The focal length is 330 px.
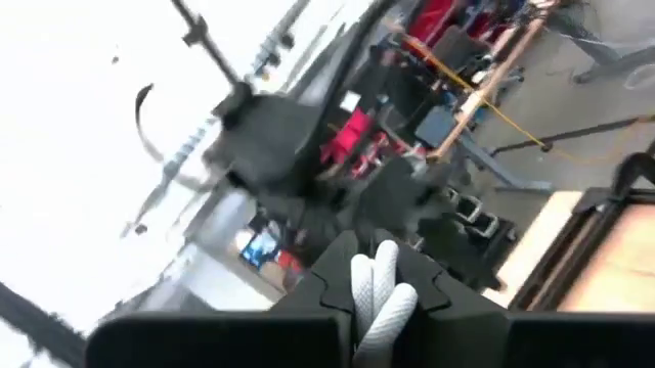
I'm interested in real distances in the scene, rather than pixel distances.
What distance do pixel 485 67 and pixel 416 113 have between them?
0.503 metres

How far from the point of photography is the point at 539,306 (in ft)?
1.832

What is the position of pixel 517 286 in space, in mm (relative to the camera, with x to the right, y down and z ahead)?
(366, 197, 641)

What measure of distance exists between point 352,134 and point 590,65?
6.845 ft

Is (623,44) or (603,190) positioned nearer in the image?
(603,190)

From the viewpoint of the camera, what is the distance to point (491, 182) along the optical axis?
2.903 meters

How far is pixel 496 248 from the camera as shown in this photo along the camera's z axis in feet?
6.852

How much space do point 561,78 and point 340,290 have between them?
369.0cm

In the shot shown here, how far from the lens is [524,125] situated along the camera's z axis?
2.974 meters

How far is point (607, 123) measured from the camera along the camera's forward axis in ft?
6.579

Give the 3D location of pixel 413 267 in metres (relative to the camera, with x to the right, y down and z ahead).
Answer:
(0.019, 0.019, 0.075)

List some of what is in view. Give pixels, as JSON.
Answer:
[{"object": "white cable", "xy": [378, 296]}]

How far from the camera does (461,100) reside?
2136mm

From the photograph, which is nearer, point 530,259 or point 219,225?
point 530,259

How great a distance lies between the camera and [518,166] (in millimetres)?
2654

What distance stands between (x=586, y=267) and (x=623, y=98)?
2131 millimetres

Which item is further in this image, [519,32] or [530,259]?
[519,32]

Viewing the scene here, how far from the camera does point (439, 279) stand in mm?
70
